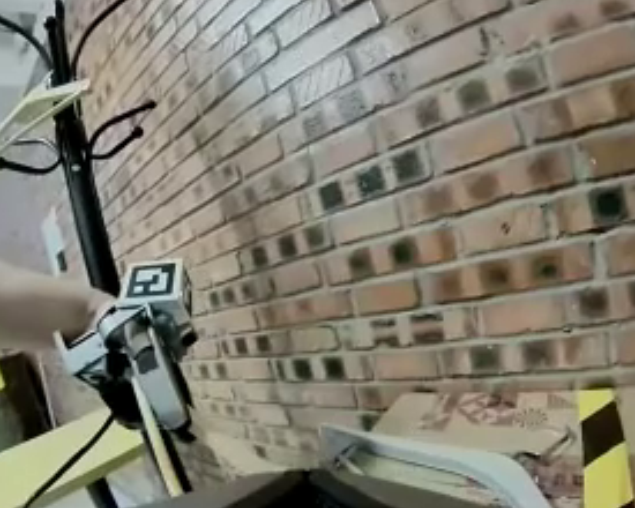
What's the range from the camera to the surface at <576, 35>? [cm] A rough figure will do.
~35 cm
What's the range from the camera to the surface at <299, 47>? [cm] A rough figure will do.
~58 cm
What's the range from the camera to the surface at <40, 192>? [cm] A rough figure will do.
~154 cm
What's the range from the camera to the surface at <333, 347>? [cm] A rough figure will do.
~63 cm
